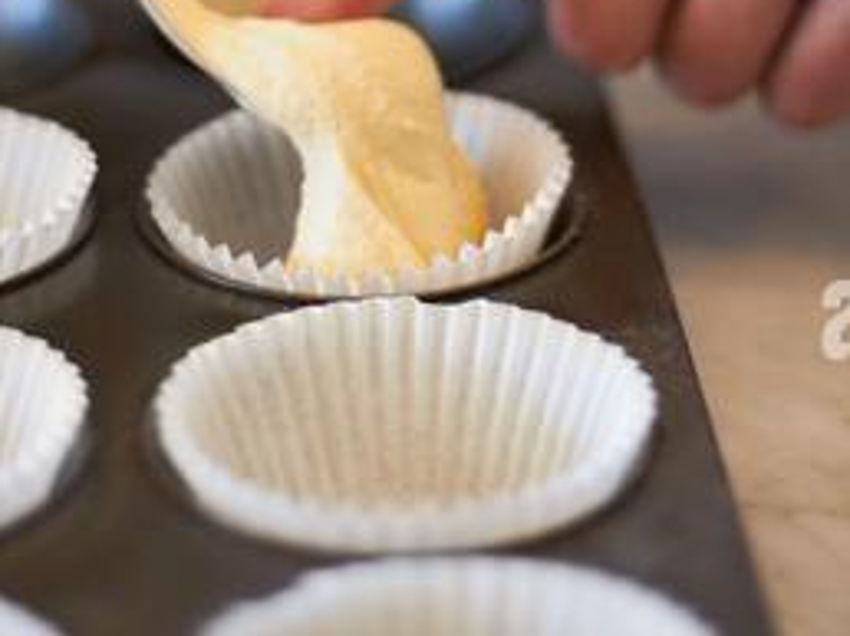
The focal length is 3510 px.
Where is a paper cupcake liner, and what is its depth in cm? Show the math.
Position in the image: (459, 604)
Endpoints: (215, 617), (696, 617)
Span in the image = 696 - 215 = 481 px
Physical span ~ 6.6 cm
Depth = focal length * physical span / span in the image = 3510 * 6.6 / 481 = 48.2 cm
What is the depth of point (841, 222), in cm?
62.0
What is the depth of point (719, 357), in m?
0.572
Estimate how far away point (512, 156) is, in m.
0.622
